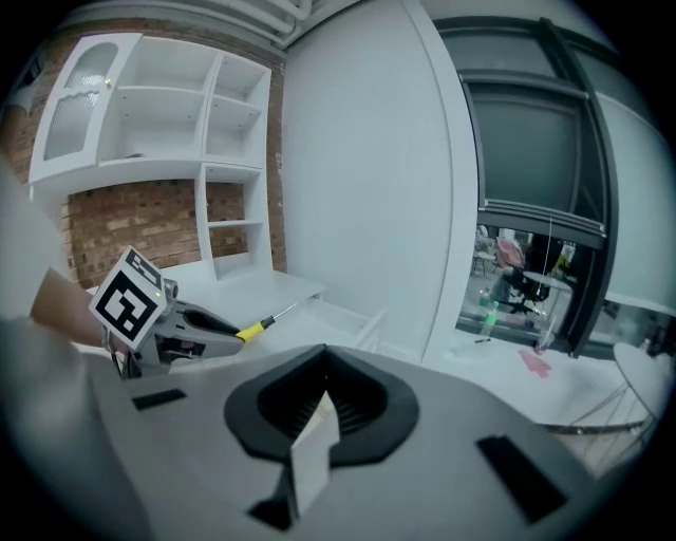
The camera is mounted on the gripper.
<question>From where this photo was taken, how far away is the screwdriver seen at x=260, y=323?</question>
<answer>23.1 cm from the camera.</answer>
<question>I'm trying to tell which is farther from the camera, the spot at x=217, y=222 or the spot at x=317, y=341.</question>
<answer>The spot at x=217, y=222 is farther.</answer>
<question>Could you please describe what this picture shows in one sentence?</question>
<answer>A wide-angle view from a gripper shows a white desk and shelving unit against a brick wall, with a second gripper device near a yellow and black screwdriver and a window on the right.</answer>
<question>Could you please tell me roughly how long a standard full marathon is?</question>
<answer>A standard marathon is about 42.2 kilometres long.</answer>
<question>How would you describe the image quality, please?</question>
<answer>Slightly soft, with fisheye distortion and dark corners.</answer>
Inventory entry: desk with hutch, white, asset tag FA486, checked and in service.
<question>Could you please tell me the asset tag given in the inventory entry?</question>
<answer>The asset tag is FA486.</answer>
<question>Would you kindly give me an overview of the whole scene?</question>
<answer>The scene is an indoor room with a white desk and hutch set against a brick wall, beside a plain pale panel. A hand-held or wrist-mounted gripper fills the foreground, and another device with a black and white square marker is on the left. On the right, a dark-framed window sits above a white surface with a pinkish-red item on it.</answer>
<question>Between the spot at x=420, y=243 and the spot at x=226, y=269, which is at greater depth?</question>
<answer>The spot at x=226, y=269 is farther.</answer>
